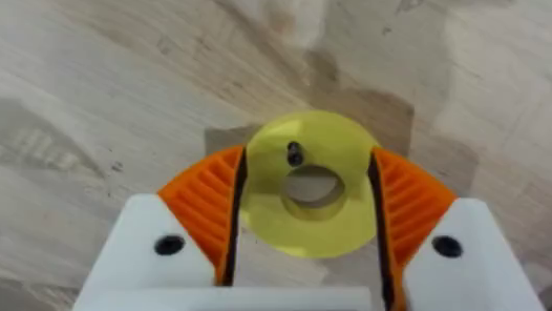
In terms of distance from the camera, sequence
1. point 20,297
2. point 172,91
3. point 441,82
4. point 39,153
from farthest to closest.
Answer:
point 20,297 → point 39,153 → point 172,91 → point 441,82

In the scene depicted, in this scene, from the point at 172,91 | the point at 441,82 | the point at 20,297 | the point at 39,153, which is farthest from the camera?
the point at 20,297

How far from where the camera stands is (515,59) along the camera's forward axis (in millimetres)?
187

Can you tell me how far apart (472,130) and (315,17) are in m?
0.106

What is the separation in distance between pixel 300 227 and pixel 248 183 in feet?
0.132

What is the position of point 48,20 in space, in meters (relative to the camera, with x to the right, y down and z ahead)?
(-0.120, -0.072, 0.207)

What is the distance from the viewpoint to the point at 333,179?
8.86 inches

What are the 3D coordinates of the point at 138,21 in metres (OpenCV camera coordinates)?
(-0.072, -0.070, 0.202)

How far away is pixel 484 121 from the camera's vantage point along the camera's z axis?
20.2cm

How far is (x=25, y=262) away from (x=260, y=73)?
0.726ft

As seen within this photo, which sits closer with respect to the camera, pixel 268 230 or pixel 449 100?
pixel 449 100

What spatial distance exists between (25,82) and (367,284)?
24.3 cm

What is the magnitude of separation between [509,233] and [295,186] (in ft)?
0.443

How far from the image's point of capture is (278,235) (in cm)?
23.0

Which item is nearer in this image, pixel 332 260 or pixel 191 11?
pixel 191 11

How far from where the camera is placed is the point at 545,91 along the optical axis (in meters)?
0.192

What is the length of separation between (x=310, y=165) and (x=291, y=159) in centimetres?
2.2

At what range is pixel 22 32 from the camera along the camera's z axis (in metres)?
0.212

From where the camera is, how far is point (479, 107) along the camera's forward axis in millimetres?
199

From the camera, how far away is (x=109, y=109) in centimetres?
22.6

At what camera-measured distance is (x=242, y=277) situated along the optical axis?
0.268 metres

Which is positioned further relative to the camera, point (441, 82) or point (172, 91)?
point (172, 91)

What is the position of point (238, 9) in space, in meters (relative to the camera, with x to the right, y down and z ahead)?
(-0.019, -0.074, 0.193)
